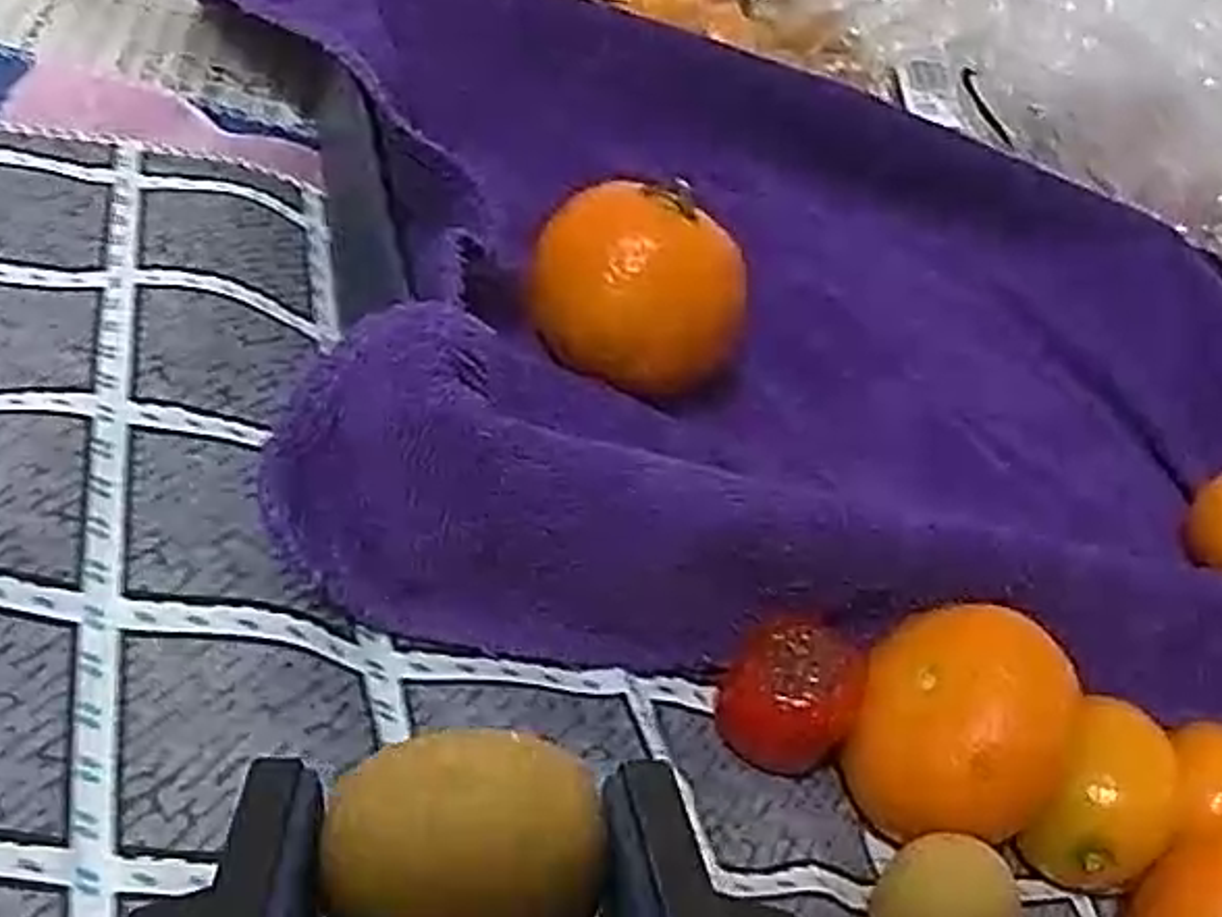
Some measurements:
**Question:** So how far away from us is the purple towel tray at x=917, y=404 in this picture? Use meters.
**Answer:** Roughly 0.298 meters.

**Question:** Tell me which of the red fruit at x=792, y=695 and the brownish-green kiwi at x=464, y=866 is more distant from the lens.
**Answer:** The red fruit.

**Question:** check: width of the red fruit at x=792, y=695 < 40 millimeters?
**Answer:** Yes.

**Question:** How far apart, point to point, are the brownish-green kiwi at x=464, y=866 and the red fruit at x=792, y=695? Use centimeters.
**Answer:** Roughly 9.7 centimeters.

